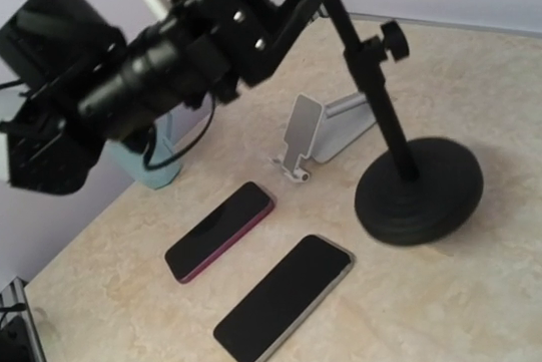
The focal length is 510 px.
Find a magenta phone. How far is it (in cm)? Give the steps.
Position in the image: (248, 205)
Edge pixels: (172, 271), (265, 191)
Apparent span = sqrt((265 - 172)^2 + (271 - 191)^2) = 123 px
Physical span ≈ 14.6 cm
Distance from the camera = focal length * physical span / apparent span = 510 * 14.6 / 123 = 60.5 cm
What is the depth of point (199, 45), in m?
0.289
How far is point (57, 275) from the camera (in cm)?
75.3
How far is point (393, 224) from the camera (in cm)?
40.3
